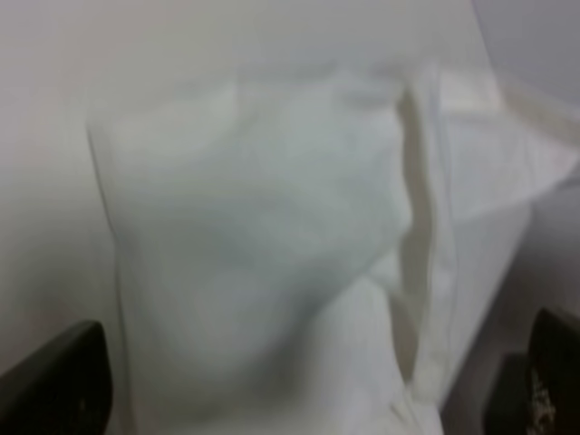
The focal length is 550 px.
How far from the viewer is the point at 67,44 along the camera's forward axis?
22.3cm

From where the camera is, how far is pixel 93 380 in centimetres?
9.7

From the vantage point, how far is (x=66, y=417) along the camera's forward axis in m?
0.086

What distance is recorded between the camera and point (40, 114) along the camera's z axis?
210 mm

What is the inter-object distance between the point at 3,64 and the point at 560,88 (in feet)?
1.563

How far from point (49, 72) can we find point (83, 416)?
0.167 m

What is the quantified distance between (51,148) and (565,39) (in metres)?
0.469

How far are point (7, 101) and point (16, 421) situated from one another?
0.157 m

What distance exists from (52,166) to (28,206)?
0.72 inches

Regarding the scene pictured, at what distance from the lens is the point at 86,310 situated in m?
0.212

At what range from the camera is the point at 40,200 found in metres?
0.205

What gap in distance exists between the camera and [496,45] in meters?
0.532

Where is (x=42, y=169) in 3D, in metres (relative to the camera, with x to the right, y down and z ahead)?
(-0.095, -0.019, 0.207)

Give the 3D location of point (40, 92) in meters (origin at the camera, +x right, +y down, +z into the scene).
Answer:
(-0.097, -0.049, 0.211)

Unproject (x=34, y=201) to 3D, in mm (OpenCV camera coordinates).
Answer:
(-96, -7, 204)

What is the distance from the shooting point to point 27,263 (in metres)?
0.198

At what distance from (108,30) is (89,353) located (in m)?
0.181

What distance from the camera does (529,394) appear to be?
0.317ft
